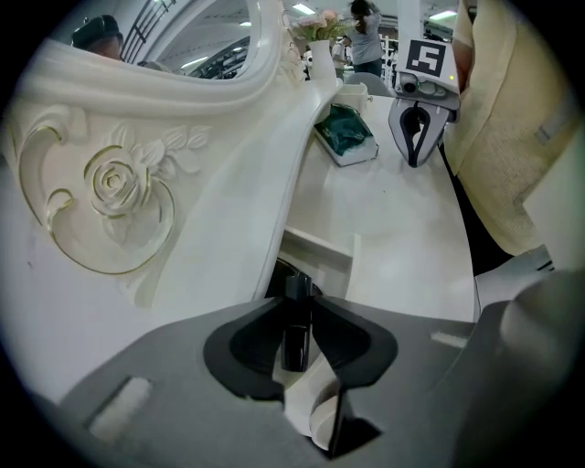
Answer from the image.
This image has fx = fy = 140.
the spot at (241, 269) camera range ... 11.2 centimeters.
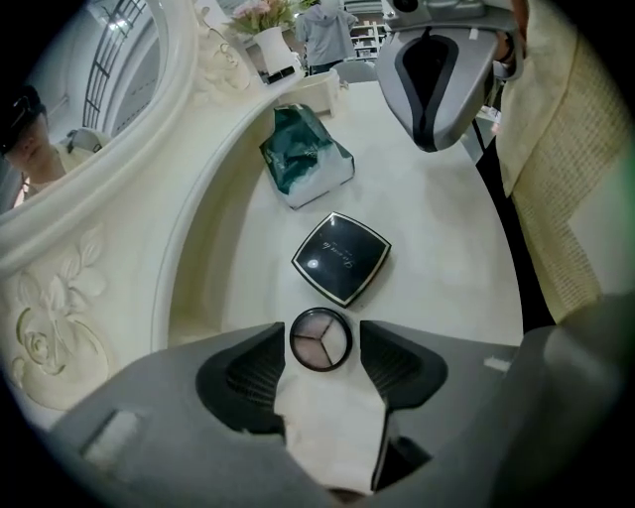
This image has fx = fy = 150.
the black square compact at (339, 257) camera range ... 11.8 centimeters.
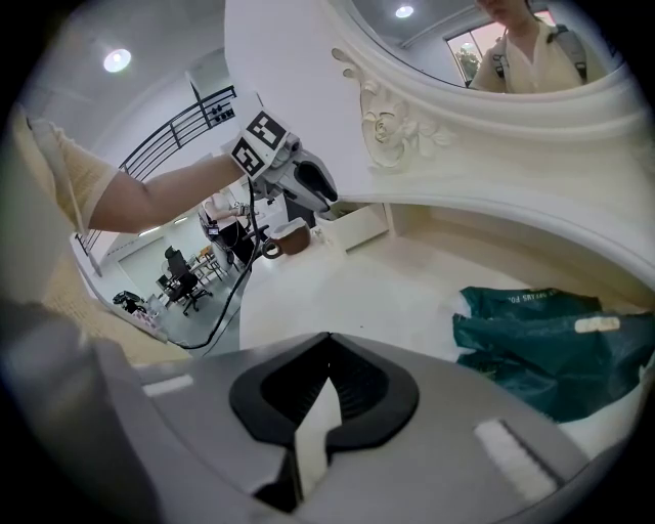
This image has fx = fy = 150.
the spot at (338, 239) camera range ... 25.9 centimeters.
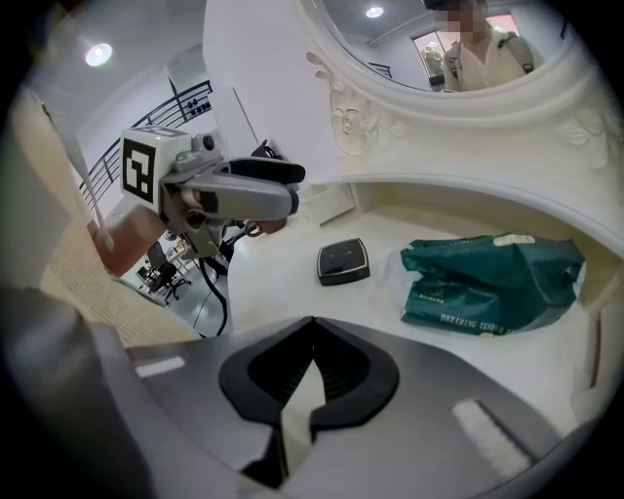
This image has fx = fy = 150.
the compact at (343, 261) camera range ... 18.2 centimeters.
